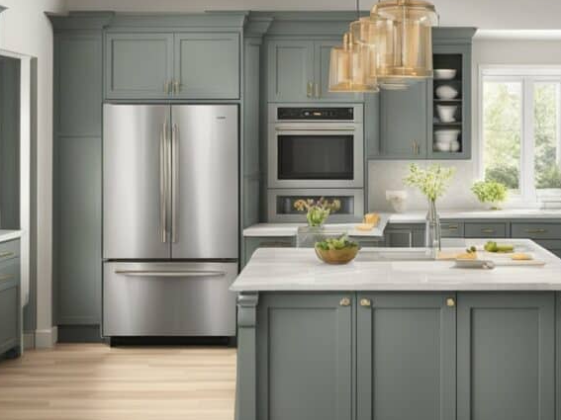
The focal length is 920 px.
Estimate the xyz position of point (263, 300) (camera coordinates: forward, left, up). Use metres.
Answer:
(3.95, 0.07, -0.39)

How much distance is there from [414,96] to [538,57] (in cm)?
140

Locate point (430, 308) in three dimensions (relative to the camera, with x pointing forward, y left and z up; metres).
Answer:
(3.90, -0.64, -0.42)

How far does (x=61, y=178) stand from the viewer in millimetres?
7028

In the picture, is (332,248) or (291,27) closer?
(332,248)

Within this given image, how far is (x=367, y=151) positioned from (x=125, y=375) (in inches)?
100

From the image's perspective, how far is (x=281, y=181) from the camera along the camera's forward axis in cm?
712

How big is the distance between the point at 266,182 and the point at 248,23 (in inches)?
47.5

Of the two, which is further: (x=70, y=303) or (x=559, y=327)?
(x=70, y=303)

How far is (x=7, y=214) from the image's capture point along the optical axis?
22.3 ft

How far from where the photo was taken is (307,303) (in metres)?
3.94

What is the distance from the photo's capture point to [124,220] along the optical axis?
270 inches

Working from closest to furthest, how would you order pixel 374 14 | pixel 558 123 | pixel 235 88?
pixel 374 14, pixel 235 88, pixel 558 123

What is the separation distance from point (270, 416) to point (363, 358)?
471 millimetres

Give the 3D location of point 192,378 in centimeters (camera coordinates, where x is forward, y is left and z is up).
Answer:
(581, 55, -105)

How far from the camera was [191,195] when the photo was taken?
677 centimetres

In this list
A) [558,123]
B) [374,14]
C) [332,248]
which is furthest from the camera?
[558,123]

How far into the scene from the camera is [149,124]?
679cm

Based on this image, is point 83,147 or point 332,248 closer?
point 332,248

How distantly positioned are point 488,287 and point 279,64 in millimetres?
3755

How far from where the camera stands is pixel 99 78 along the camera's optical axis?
6.96 meters

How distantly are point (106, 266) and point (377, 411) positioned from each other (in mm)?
3495

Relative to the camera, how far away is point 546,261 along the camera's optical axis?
4.34 metres
